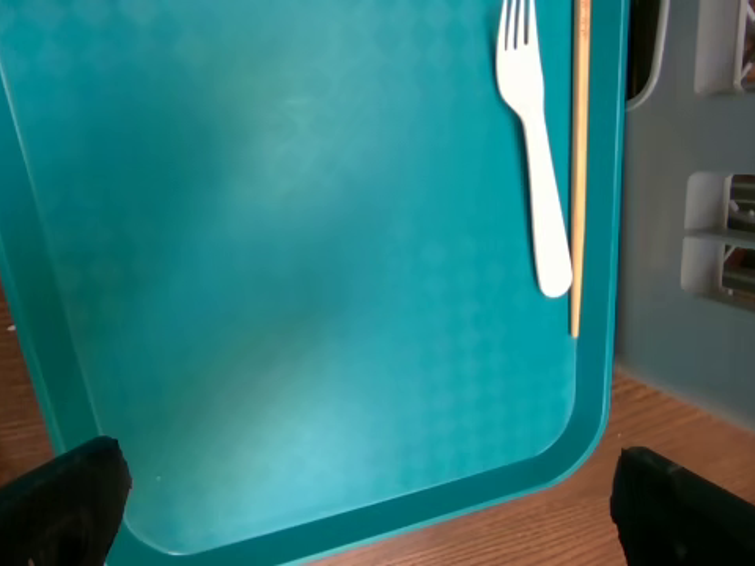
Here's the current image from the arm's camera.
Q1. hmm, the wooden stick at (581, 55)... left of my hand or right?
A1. My answer: right.

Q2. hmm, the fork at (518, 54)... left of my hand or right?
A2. My answer: right.

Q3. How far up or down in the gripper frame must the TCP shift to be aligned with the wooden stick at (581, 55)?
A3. The gripper should go 63 mm up.

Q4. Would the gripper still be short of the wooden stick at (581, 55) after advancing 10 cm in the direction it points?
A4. Yes.

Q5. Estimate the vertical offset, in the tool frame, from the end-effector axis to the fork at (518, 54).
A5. It's 64 mm up in the gripper's frame.

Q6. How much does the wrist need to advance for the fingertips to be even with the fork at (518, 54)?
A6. 207 mm along the approach axis.

